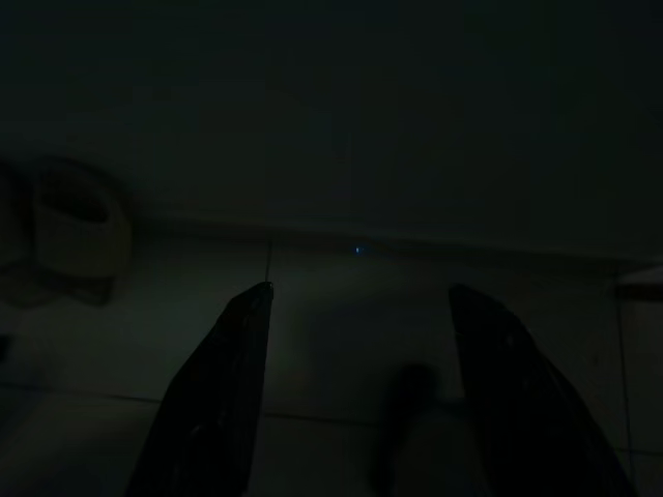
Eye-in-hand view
Which one is closer to the lens, the spot at pixel 550,371 or the spot at pixel 45,266, in this image?
=> the spot at pixel 550,371
Which one is closer to the lens, the spot at pixel 654,257 or the spot at pixel 264,286, in this image?
=> the spot at pixel 264,286
Which one is closer to the lens, the spot at pixel 262,301 or the spot at pixel 69,296, in this image?
=> the spot at pixel 262,301
